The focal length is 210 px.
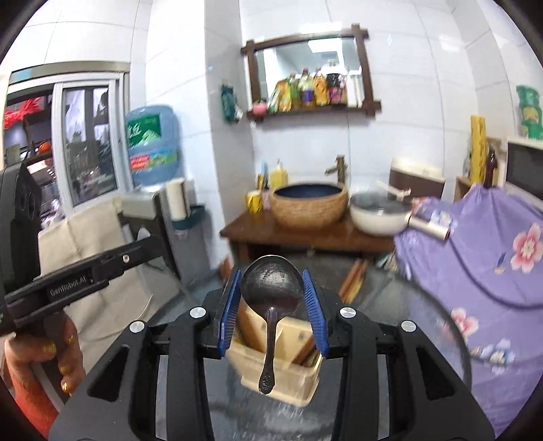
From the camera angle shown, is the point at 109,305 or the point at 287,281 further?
the point at 109,305

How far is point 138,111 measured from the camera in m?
0.724

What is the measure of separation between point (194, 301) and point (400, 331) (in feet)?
1.897

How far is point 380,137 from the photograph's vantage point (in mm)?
977

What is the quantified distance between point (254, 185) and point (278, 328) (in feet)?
3.683

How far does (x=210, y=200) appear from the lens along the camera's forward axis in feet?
3.413

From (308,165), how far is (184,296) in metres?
0.968

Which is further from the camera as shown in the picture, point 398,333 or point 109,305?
point 109,305

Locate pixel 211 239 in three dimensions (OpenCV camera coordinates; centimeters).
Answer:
(-33.2, 11.4, 113.4)

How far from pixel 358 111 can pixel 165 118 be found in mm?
987

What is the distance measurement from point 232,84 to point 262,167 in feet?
1.808

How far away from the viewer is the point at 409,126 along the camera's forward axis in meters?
0.887

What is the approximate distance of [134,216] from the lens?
34.98 inches

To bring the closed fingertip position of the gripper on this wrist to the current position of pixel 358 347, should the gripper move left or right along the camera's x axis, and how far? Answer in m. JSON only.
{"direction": "right", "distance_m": 0.028}

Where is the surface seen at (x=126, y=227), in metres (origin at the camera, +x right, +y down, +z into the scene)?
(-0.803, 0.049, 0.956)

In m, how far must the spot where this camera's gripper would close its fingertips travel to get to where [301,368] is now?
0.151

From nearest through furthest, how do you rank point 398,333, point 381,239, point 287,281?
point 398,333
point 287,281
point 381,239

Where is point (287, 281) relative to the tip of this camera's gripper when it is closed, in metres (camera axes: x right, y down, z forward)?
(0.009, 0.001, -0.009)

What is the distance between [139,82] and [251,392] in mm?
1521

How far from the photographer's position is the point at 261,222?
1.054 meters

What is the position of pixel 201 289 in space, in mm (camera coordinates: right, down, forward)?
(-212, 215, 585)

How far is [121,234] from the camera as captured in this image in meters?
0.942

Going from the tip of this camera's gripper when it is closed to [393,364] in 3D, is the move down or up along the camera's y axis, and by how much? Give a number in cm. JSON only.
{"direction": "down", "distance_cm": 1.9}

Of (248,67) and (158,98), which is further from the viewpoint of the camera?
(248,67)

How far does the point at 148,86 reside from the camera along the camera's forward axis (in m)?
0.931

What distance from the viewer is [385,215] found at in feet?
2.295

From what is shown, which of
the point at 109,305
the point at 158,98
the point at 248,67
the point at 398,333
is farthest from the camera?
the point at 248,67
